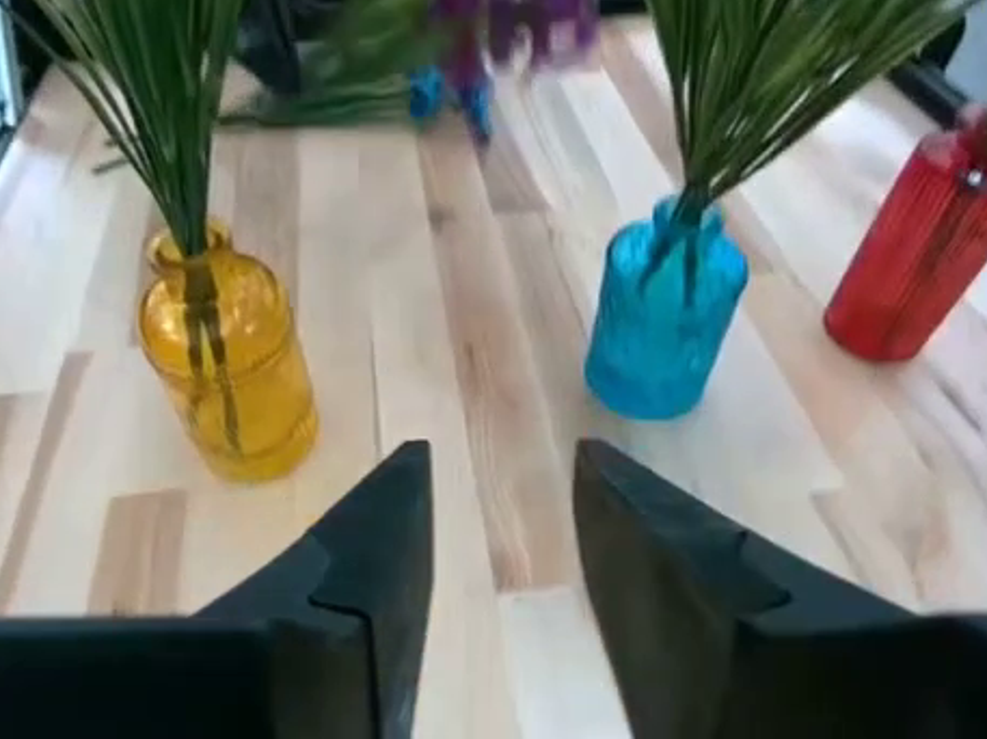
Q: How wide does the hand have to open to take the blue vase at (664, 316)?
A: 6.1 centimetres
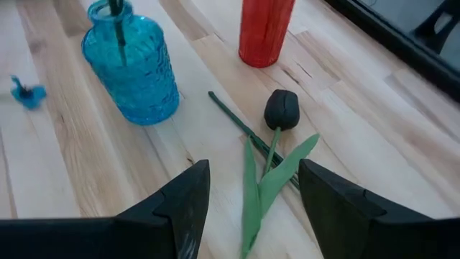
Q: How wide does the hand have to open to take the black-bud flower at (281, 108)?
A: 3.3 centimetres
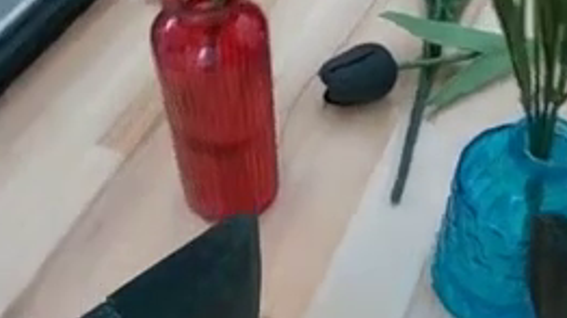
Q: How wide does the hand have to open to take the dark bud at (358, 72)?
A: 4.5 centimetres
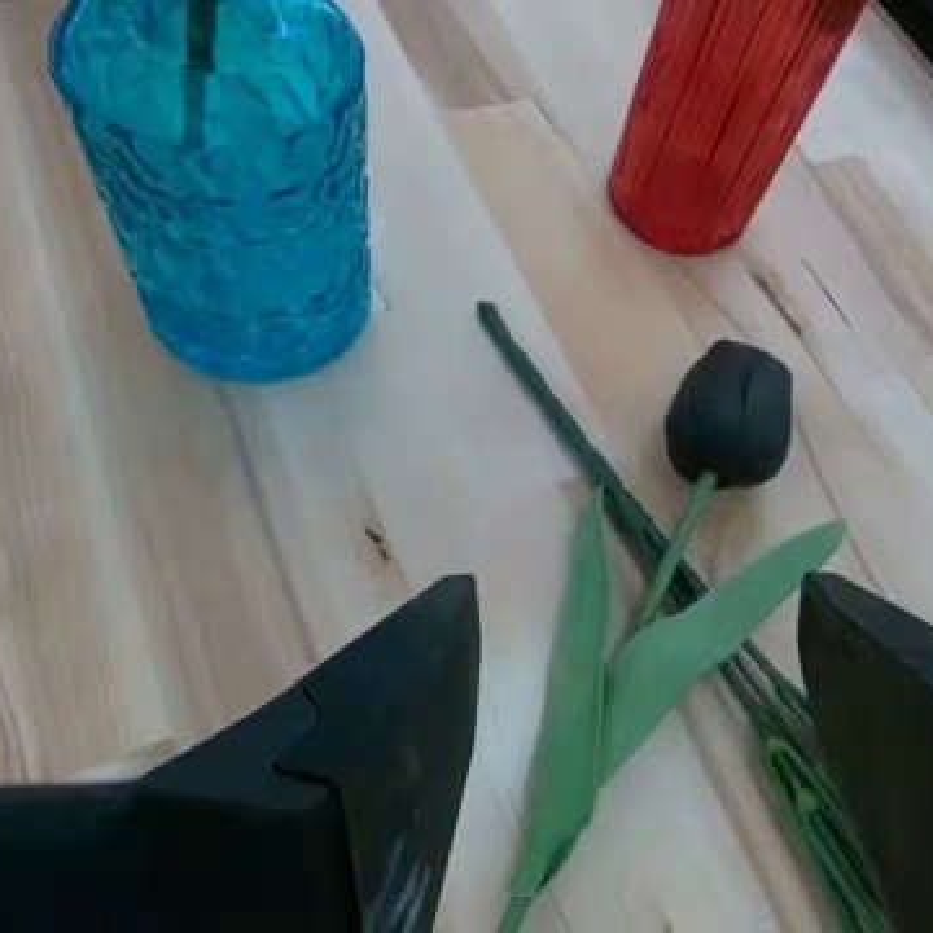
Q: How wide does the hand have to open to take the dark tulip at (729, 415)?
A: 3.4 centimetres
